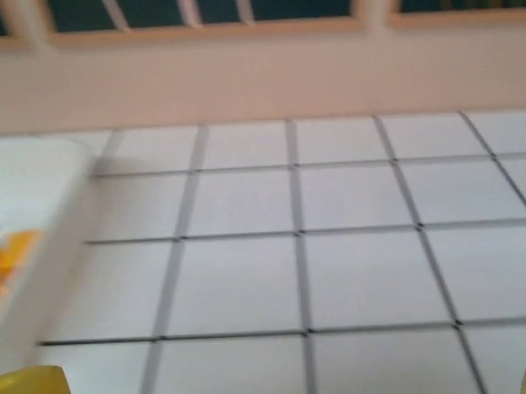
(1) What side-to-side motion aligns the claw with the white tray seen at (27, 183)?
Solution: left by 23.1 centimeters
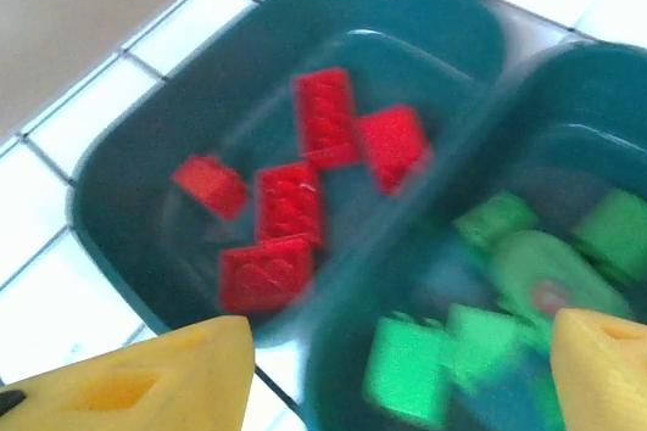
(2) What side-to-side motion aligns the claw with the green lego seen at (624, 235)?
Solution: right by 12.0 centimeters
